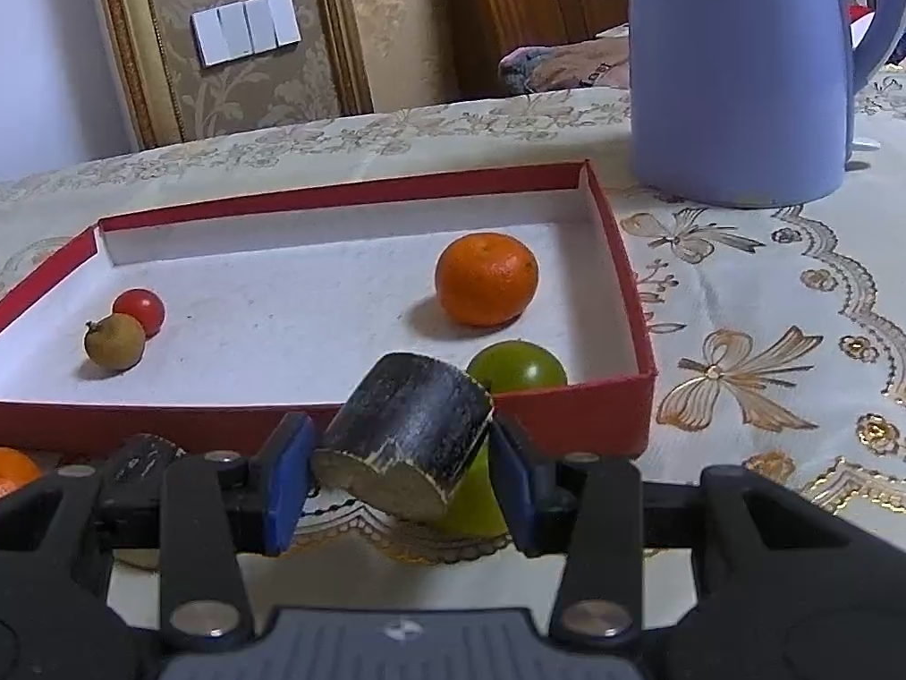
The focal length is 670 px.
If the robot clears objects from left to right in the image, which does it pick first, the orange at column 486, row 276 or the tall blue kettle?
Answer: the orange
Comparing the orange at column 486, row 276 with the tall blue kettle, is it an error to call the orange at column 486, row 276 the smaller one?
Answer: no
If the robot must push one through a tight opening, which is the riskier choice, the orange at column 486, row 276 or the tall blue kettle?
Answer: the tall blue kettle
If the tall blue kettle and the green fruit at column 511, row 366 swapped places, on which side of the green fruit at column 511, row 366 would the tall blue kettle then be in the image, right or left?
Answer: left
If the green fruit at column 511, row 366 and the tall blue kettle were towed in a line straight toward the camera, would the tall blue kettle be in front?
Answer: no
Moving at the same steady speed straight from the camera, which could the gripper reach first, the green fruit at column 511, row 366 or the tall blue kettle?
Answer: the green fruit
